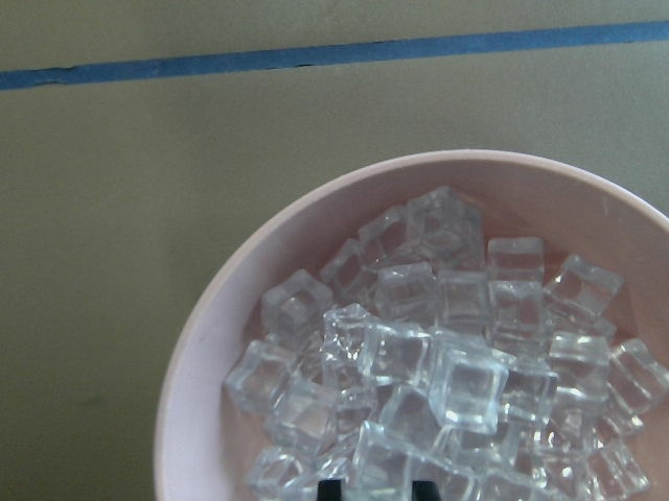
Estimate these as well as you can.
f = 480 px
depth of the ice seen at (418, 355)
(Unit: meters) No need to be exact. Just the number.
0.19
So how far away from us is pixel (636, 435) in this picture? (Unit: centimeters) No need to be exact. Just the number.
20
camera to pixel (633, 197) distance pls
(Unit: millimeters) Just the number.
153
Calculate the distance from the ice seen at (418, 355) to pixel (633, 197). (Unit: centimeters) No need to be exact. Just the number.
9
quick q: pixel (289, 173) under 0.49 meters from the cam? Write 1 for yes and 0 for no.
1
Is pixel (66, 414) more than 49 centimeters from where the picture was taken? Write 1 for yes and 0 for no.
0
